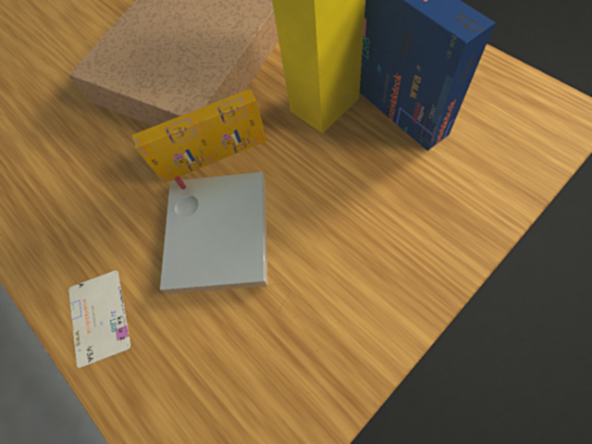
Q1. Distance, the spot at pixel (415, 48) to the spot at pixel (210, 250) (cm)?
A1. 27 centimeters.

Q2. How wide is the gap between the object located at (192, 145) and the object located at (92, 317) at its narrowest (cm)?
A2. 11 centimeters.

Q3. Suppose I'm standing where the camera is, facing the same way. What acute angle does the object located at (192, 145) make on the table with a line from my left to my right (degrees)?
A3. 23 degrees.

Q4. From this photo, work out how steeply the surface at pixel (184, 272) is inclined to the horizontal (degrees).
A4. 0 degrees.

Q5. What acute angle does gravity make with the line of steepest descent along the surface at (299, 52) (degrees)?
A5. 0 degrees.

